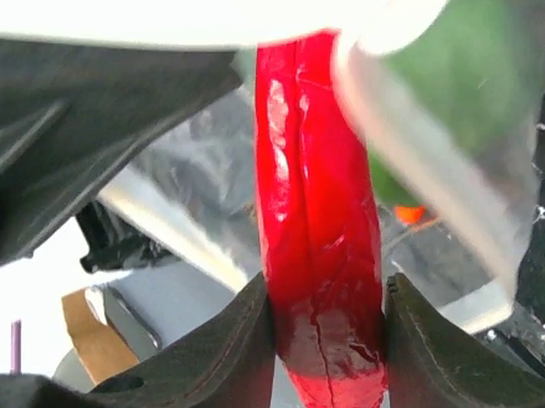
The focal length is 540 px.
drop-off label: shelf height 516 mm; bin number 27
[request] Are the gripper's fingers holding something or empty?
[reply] They are closed around a shiny red item.
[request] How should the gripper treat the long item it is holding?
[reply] Hold it gently but firmly so it isn't crushed and doesn't slip.
[request] Measure the spot located at column 315, row 207 to the spot at column 513, row 398, straight line.
[reply] roughly 5.4 cm
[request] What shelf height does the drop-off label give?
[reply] 516 mm
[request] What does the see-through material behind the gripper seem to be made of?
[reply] Clear plastic
[request] Which of the spot at column 456, row 366 and the spot located at column 315, row 207 is at the greater distance from the camera?
[reply] the spot located at column 315, row 207
